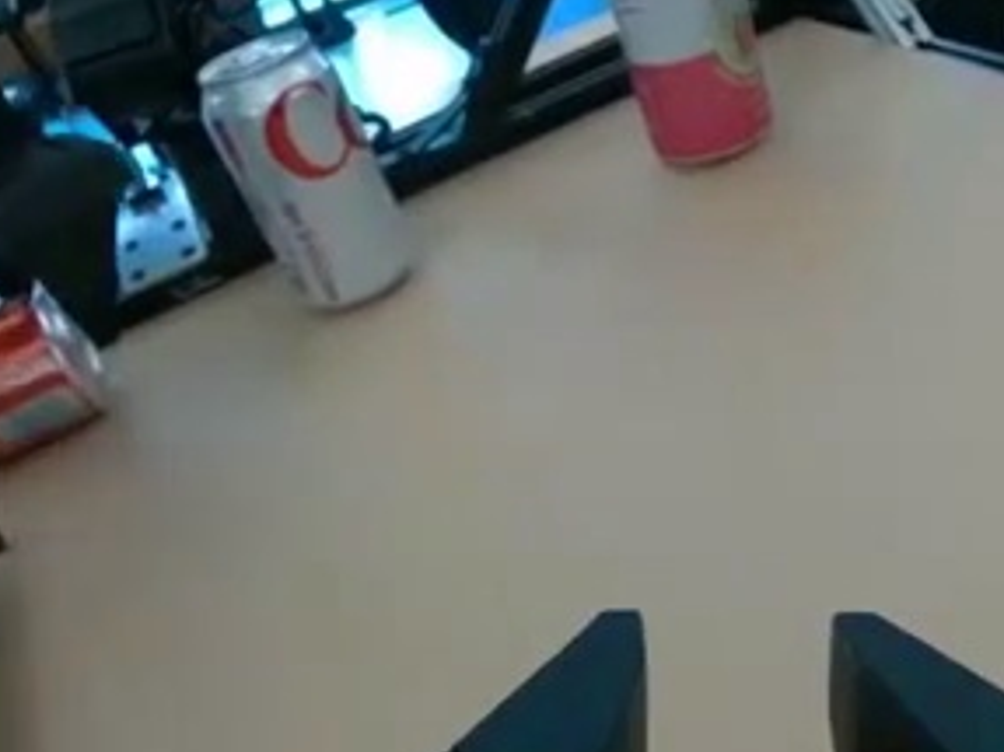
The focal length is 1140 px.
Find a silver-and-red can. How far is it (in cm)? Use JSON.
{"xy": [274, 99], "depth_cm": 50.3}
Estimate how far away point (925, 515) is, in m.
0.362
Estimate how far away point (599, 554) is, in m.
0.388
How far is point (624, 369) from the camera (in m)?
0.472
